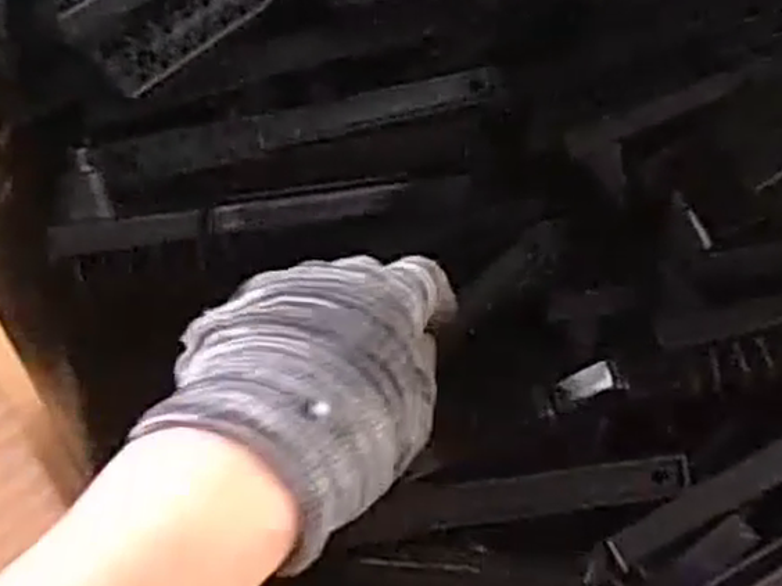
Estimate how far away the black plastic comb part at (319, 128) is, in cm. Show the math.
Edges: (97, 166), (501, 83)
Actual size ≈ 18.1 cm
Apparent size = √((501 − 97)² + (166 − 83)²) = 412 px
Focal length ≈ 990 px
Depth = focal length × actual size / apparent size = 990 × 18.1 / 412 = 43.5 cm
